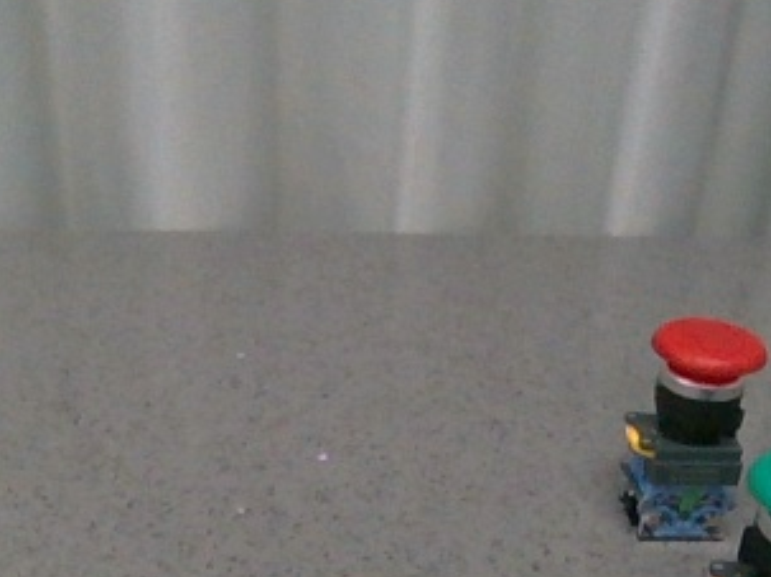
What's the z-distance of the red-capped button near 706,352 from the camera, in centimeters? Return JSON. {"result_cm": 34.2}
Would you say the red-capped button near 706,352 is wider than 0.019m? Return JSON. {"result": true}
